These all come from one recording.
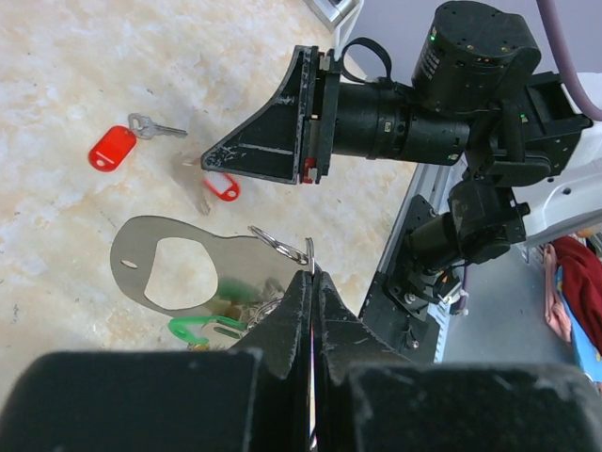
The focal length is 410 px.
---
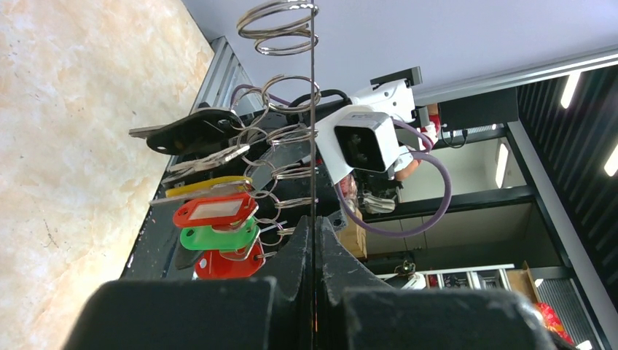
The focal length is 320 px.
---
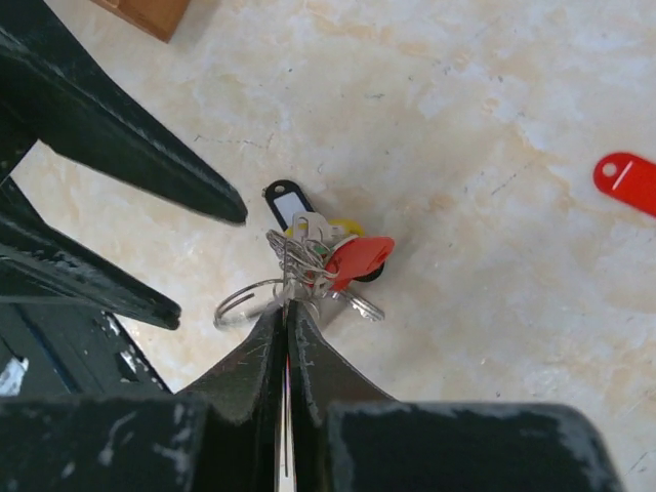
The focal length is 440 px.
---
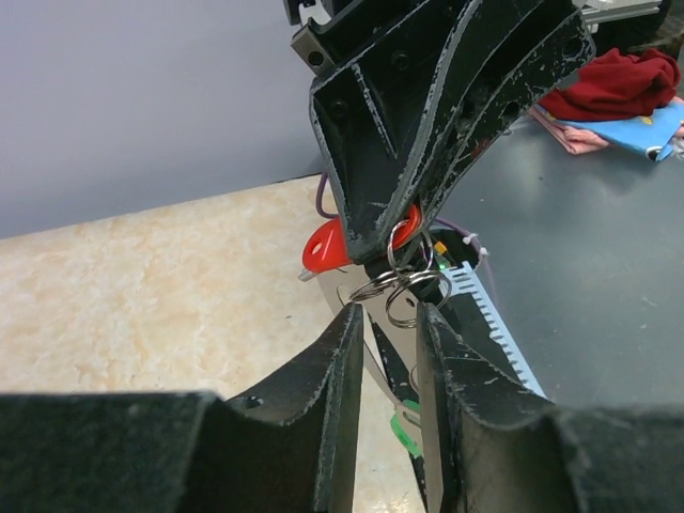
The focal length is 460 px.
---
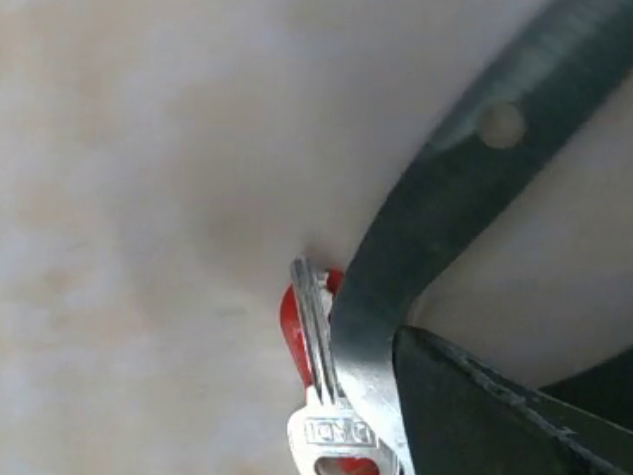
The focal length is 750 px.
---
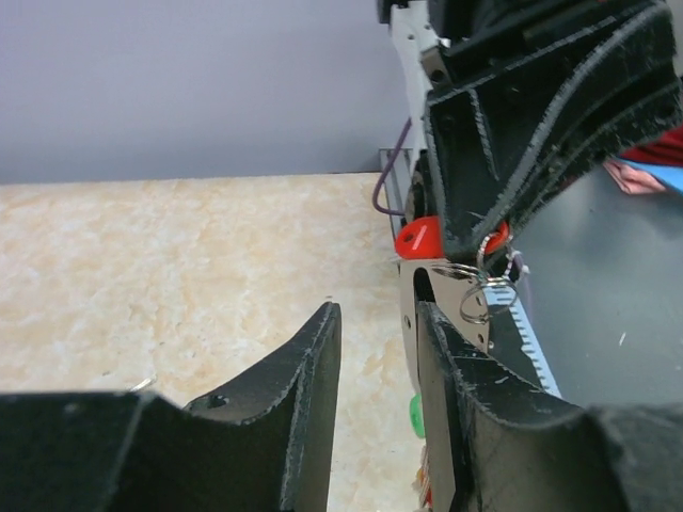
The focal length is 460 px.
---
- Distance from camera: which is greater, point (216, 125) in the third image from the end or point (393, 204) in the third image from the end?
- Point (216, 125) in the third image from the end.
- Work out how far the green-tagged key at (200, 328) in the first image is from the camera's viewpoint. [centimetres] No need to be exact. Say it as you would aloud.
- Thirty-two centimetres.
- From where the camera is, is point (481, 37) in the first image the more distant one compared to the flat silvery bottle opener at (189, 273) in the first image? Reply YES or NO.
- NO.
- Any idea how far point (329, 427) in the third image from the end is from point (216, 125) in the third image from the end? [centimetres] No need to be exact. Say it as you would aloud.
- Sixty-eight centimetres.
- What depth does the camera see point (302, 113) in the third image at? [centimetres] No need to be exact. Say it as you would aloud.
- Twenty-seven centimetres.
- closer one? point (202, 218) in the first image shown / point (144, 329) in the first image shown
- Point (144, 329) in the first image shown.
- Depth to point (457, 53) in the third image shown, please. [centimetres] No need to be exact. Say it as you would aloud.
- Twenty-five centimetres.
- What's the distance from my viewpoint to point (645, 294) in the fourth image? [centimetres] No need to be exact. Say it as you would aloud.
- Forty-five centimetres.
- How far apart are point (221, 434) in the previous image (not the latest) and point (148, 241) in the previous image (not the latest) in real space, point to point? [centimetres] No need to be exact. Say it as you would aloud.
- Five centimetres.
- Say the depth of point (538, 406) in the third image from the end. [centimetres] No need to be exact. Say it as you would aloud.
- Seven centimetres.
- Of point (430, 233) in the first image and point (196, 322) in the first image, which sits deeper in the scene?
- Point (430, 233) in the first image.
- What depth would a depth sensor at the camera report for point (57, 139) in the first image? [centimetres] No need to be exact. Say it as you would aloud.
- Thirty-one centimetres.
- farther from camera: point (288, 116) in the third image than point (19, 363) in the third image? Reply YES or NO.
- NO.
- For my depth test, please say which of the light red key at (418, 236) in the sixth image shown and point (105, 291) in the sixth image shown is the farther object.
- Point (105, 291) in the sixth image shown.
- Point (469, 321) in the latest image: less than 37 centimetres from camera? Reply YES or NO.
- YES.
